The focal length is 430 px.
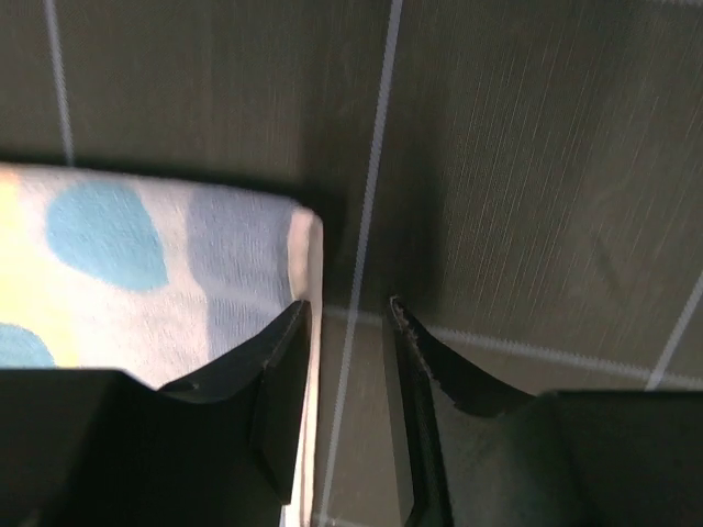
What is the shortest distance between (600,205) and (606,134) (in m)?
0.020

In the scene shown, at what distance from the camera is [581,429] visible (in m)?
0.032

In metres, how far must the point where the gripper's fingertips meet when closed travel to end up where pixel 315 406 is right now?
0.045

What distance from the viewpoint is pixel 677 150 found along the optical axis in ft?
0.386

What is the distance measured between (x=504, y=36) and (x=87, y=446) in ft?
0.419

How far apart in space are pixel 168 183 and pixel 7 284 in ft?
0.280

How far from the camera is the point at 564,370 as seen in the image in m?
0.148

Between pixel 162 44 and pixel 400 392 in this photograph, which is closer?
pixel 400 392

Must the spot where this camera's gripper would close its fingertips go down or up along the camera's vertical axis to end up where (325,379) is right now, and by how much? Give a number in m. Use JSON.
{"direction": "down", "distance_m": 0.027}

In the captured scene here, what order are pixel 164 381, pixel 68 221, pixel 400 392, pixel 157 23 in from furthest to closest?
pixel 164 381
pixel 68 221
pixel 157 23
pixel 400 392

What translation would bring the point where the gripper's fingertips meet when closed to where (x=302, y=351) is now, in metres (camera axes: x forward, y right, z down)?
(-0.024, -0.012, 0.008)

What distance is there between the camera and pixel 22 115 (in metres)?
0.150

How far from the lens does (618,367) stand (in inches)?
5.65

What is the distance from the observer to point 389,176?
0.441 feet

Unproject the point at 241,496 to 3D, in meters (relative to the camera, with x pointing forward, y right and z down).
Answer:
(0.071, -0.019, 0.039)

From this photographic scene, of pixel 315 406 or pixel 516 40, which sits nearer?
pixel 516 40

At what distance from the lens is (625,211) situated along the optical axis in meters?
0.126

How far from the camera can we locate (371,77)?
125 millimetres

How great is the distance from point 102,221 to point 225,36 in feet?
0.251

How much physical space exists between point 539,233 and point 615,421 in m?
0.109

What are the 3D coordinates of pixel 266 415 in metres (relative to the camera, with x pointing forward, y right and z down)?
(0.079, -0.016, 0.028)

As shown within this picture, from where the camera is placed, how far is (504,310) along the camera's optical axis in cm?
14.4

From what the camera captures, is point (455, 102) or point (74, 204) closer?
point (455, 102)

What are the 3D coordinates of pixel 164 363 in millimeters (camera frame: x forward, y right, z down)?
(170, -75, 40)

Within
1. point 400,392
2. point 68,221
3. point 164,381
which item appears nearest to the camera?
point 400,392

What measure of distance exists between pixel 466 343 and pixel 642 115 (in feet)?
0.282

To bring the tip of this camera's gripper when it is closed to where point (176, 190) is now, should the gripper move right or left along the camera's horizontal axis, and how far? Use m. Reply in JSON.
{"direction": "left", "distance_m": 0.057}
